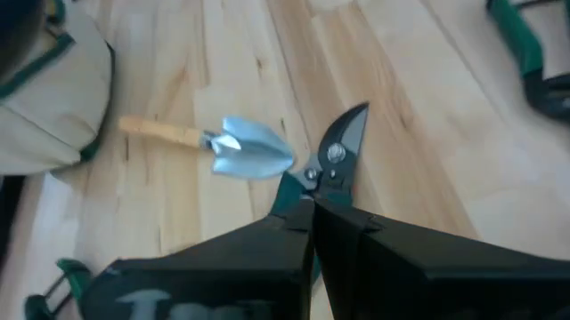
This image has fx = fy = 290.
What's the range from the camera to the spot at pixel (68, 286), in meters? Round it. Depth: 0.24 meters.
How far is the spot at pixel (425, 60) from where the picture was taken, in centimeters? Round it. 21 centimeters.
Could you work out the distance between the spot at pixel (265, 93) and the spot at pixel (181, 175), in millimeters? Roughly 102 millimeters in a straight line.
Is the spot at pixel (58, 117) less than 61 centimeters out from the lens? yes
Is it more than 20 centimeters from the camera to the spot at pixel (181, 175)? yes
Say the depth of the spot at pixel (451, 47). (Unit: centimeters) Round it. I'd estimate 21 centimeters.
